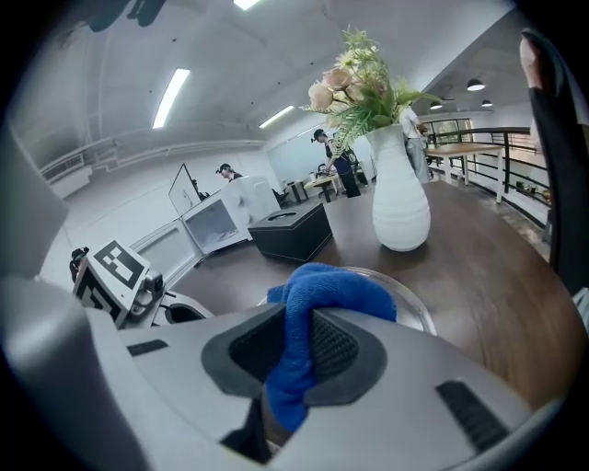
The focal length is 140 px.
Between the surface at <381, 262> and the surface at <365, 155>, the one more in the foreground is the surface at <381, 262>.
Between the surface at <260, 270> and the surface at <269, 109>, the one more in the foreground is the surface at <260, 270>.
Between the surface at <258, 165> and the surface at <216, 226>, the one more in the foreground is the surface at <216, 226>.
